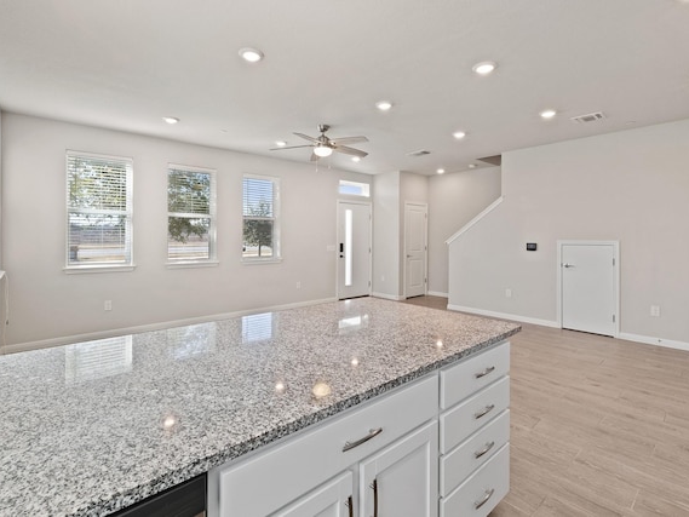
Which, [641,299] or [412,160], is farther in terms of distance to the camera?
[412,160]

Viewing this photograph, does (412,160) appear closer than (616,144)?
No

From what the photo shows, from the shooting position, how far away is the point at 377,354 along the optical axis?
1.32 meters

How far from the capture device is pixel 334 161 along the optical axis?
21.8 feet

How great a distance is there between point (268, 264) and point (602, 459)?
5154mm

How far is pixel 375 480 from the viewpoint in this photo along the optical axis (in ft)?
3.45

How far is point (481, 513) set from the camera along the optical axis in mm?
1543

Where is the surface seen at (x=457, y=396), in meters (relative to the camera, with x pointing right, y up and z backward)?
(0.42, -0.52, -1.37)

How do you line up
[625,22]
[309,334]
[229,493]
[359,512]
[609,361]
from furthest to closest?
[609,361], [625,22], [309,334], [359,512], [229,493]

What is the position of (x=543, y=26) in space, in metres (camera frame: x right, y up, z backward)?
(1.31, 1.54, -2.40)

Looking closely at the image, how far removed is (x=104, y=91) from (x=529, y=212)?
18.2ft

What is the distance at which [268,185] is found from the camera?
20.6ft

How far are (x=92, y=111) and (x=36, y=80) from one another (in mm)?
793

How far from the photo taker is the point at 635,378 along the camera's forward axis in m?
3.39

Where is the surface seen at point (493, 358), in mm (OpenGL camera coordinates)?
(642, -434, -1564)

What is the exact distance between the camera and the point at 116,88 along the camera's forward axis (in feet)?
11.3

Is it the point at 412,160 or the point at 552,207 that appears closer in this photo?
the point at 552,207

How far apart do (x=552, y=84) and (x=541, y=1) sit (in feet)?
4.25

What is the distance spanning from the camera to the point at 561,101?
11.9ft

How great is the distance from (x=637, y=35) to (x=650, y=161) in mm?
2602

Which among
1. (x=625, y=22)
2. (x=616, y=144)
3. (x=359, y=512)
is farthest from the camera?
(x=616, y=144)

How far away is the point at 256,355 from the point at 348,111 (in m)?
3.34

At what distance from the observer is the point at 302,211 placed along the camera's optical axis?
6.70 meters
